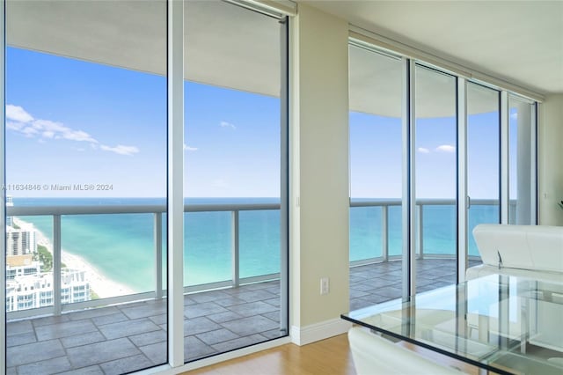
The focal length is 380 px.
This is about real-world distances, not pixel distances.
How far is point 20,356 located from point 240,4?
2823 mm

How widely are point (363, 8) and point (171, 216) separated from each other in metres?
2.13

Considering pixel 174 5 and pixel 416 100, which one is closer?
pixel 174 5

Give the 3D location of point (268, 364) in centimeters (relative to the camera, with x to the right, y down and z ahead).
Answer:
(-8, 117, 252)

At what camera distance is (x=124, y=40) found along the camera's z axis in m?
3.38

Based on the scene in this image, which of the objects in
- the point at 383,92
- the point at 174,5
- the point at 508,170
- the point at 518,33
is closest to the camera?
the point at 174,5

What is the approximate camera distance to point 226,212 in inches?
158

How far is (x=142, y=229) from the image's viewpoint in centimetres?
329

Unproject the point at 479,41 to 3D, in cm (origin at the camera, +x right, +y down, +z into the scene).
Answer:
(192, -141, 370)

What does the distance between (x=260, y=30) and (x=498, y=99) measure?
382 cm

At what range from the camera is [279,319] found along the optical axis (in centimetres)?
334

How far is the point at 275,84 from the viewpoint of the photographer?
3562 millimetres

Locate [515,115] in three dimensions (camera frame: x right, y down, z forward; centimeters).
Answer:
(354, -108, 577)

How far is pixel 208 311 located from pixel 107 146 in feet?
5.56

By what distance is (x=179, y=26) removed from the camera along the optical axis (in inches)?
97.2

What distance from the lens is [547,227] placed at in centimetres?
269

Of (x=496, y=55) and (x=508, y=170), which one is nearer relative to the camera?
(x=496, y=55)

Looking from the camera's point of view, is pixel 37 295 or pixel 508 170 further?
pixel 508 170

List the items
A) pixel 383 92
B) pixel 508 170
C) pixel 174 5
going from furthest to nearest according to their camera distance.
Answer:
1. pixel 508 170
2. pixel 383 92
3. pixel 174 5

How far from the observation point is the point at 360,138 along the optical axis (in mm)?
3932

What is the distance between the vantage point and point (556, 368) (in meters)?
1.21

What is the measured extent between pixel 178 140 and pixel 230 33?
138cm

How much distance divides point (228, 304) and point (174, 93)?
216cm
